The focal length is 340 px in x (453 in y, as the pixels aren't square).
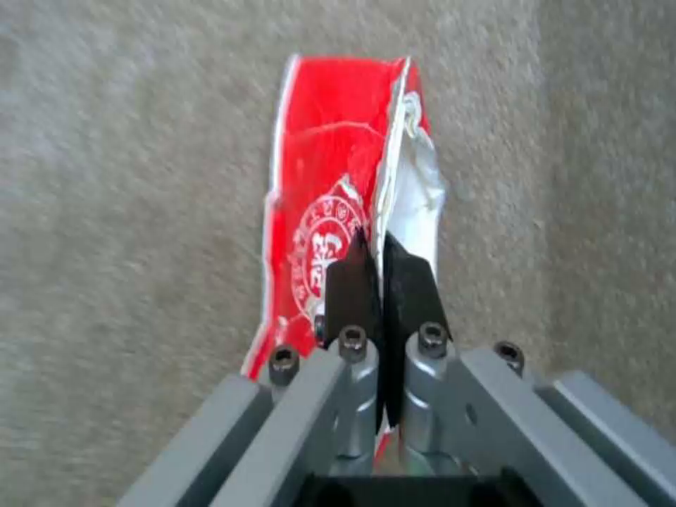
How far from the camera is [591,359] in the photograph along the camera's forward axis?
19.3cm

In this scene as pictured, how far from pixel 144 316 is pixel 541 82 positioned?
0.26 m

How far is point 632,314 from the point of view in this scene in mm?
201

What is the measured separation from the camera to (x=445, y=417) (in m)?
0.09

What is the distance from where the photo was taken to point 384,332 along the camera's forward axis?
0.354 feet

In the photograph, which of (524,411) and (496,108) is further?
(496,108)

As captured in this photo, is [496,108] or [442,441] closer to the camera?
[442,441]

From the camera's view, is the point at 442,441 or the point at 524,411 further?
the point at 442,441

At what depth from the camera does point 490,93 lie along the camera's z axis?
0.708ft

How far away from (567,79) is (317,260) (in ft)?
0.65

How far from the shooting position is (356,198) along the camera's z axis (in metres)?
0.14

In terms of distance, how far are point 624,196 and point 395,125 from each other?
0.588 feet

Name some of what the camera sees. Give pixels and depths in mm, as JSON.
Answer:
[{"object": "red-white wrapper", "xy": [332, 210], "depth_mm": 146}]

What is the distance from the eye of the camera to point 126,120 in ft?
0.59

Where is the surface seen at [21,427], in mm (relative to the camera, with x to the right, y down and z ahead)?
(-138, 57, 148)

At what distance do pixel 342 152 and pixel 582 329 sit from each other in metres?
0.16

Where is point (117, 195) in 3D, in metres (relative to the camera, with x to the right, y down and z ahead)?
(-0.111, -0.022, 0.171)

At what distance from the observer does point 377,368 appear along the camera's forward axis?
9.1cm
